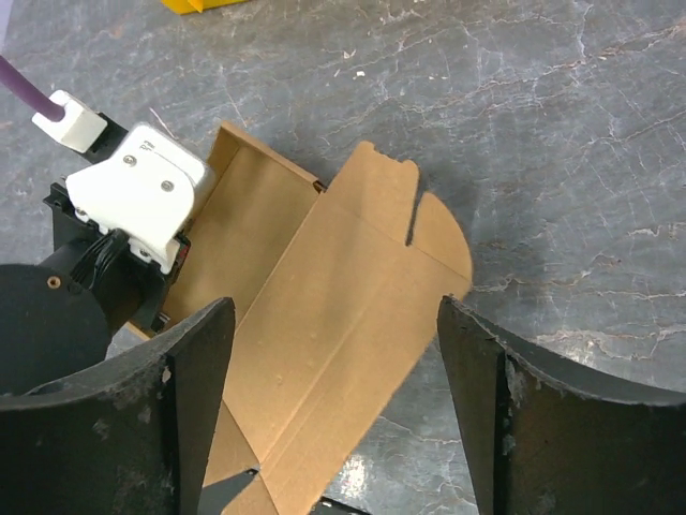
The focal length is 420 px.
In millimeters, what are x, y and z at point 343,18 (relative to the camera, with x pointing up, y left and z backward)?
(218, -2, -380)

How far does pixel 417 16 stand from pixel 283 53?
0.430 feet

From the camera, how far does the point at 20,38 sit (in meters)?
0.61

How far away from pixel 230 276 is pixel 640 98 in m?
0.34

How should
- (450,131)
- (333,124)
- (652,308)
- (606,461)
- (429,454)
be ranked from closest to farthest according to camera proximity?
(606,461)
(652,308)
(429,454)
(450,131)
(333,124)

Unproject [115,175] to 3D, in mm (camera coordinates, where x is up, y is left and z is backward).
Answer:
(38, 103, -189)

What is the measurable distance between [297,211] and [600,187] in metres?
0.23

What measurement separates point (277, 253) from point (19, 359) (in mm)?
230

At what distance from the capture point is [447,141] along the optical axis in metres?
0.33

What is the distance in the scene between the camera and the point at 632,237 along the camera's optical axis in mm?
266

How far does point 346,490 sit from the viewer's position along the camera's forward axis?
1.049 ft

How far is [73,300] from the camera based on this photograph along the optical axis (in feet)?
0.53

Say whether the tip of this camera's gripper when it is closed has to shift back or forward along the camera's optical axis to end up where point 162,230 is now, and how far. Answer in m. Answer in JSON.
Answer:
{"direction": "forward", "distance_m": 0.053}

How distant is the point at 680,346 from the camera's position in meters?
0.25

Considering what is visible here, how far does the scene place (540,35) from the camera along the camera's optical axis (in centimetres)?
30.7

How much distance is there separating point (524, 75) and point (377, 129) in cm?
11.7

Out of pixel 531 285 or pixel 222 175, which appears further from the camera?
pixel 222 175

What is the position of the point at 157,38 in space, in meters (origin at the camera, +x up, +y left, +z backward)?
(0.256, 0.214, -0.482)

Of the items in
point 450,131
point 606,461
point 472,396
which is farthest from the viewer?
point 450,131

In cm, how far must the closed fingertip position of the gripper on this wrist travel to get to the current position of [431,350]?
18.0

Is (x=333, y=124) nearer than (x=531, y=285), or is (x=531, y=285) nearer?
(x=531, y=285)

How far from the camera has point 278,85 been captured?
399 millimetres

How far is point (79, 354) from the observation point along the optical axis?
15.7 centimetres

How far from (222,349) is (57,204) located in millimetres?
160

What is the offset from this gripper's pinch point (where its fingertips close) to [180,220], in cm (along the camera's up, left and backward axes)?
(3.6, 7.4, -5.0)

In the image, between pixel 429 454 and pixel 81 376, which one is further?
pixel 429 454

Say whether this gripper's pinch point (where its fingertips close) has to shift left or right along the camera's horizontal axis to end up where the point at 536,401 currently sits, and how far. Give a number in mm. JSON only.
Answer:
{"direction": "right", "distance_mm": 39}
